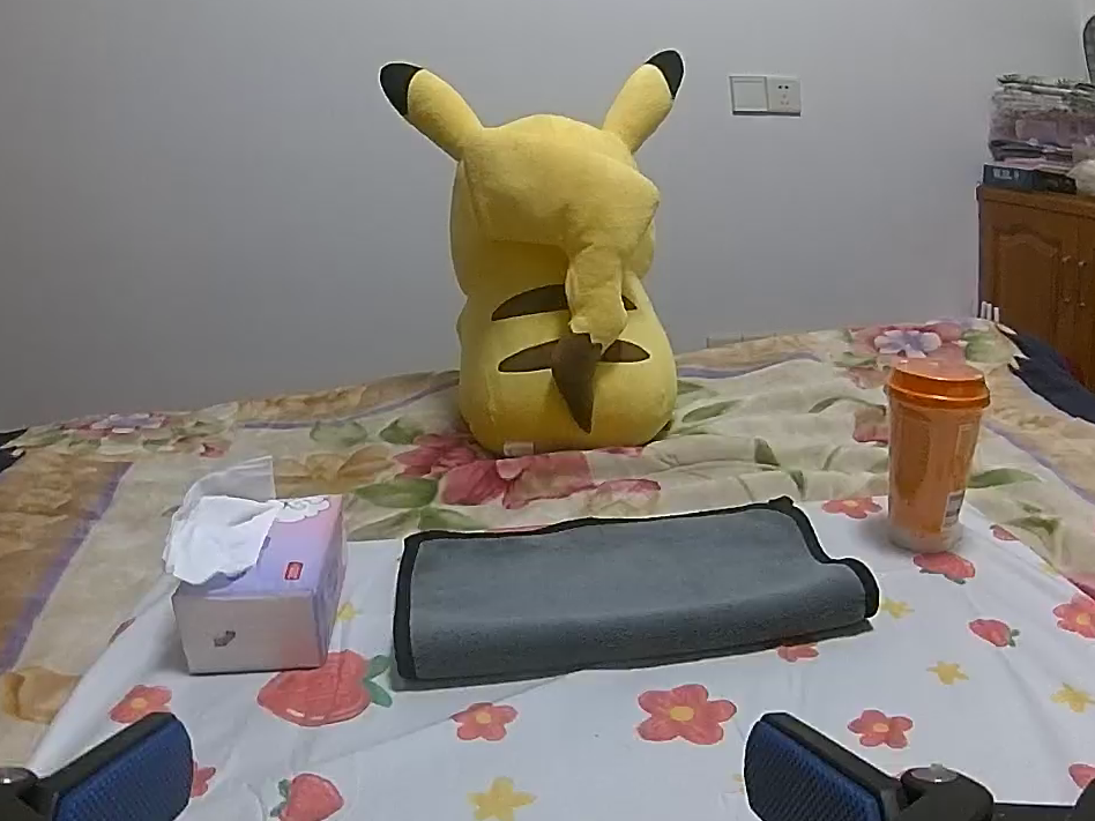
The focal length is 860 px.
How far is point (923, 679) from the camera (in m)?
0.44
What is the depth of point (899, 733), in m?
0.40
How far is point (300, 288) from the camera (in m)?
1.79
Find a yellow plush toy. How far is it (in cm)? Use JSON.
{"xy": [566, 357], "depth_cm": 82.0}
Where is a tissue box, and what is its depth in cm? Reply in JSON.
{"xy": [265, 618], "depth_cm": 50.1}
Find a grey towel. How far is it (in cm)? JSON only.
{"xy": [489, 607], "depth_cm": 52.9}
